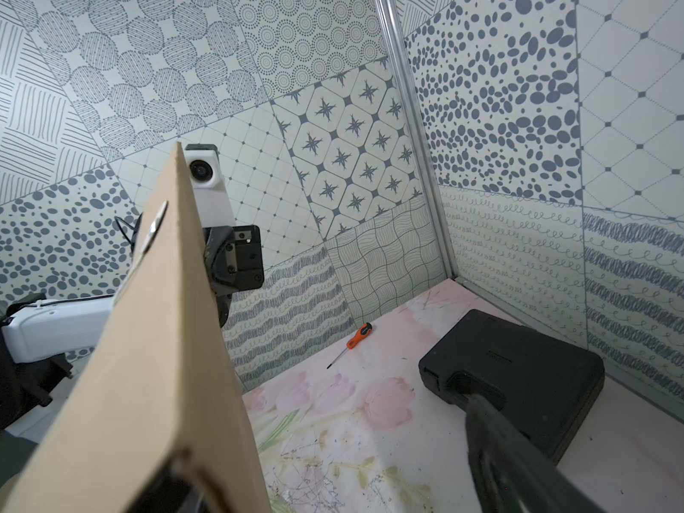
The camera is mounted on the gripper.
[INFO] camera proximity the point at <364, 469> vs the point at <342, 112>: The point at <364, 469>
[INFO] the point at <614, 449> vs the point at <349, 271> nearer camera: The point at <614, 449>
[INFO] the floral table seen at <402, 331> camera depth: 29.4 inches
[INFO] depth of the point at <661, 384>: 17.3 inches
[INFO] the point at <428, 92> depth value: 26.1 inches
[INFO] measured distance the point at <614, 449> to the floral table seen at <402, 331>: 16.4 inches
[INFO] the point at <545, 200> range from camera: 19.5 inches
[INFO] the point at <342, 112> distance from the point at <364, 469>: 27.3 inches
